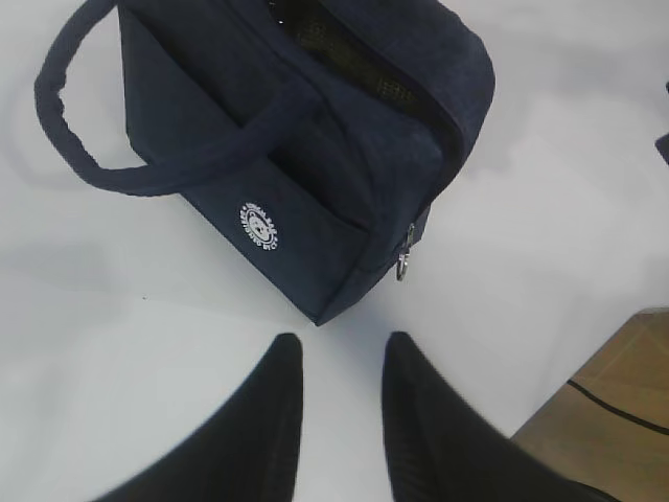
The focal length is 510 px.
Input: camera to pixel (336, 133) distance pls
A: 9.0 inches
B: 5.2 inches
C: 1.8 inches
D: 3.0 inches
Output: A
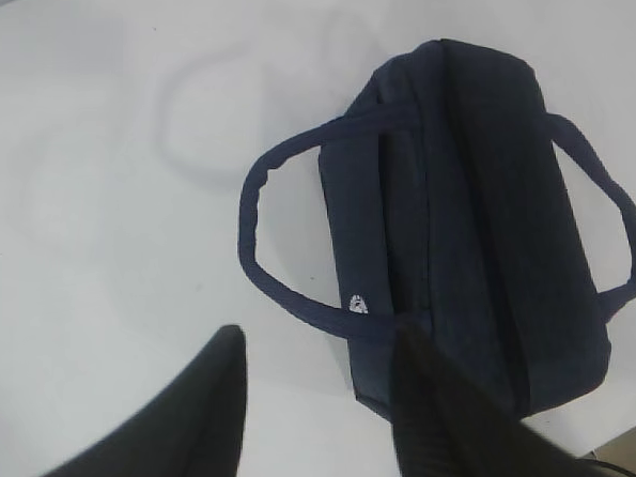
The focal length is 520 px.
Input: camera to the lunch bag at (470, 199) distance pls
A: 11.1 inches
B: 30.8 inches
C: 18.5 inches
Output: A
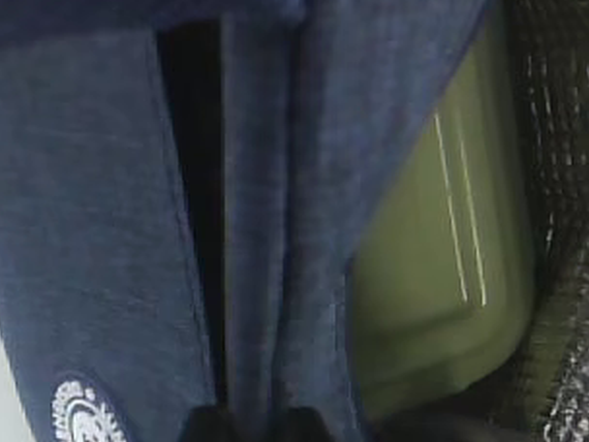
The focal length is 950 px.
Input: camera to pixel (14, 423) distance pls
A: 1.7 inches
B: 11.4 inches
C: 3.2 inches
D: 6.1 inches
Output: B
